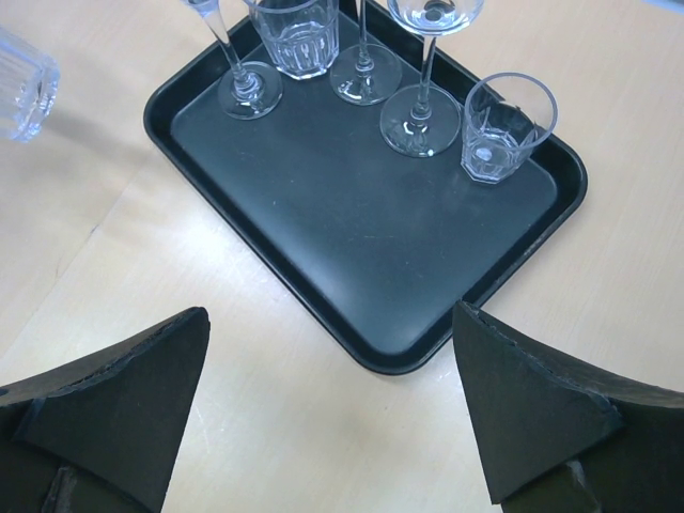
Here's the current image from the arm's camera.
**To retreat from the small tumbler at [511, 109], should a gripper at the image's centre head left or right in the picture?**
left

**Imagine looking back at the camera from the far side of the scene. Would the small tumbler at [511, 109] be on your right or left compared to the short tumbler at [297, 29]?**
left

